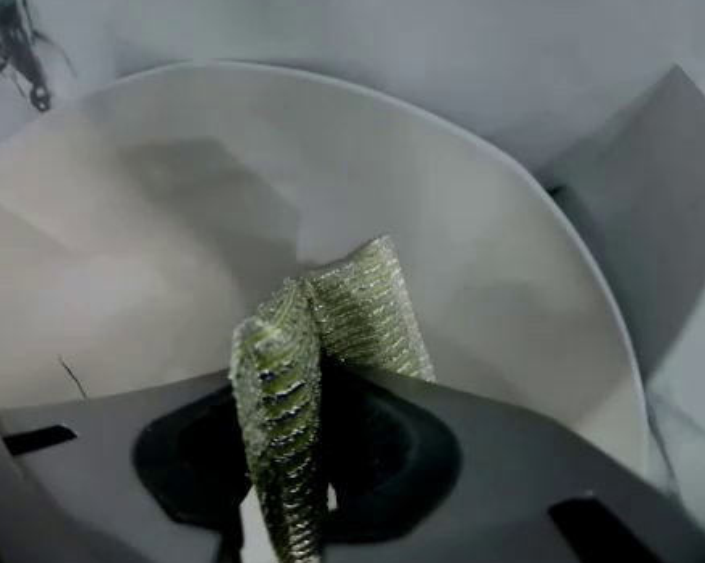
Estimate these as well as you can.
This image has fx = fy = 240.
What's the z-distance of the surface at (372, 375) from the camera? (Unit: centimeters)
9.4 cm
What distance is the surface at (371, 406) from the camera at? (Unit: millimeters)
79 mm
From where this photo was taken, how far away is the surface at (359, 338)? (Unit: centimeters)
11.6 cm
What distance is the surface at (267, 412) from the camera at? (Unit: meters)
0.073 m
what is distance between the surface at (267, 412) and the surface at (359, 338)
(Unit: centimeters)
5.5 cm
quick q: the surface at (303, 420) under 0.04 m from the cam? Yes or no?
No
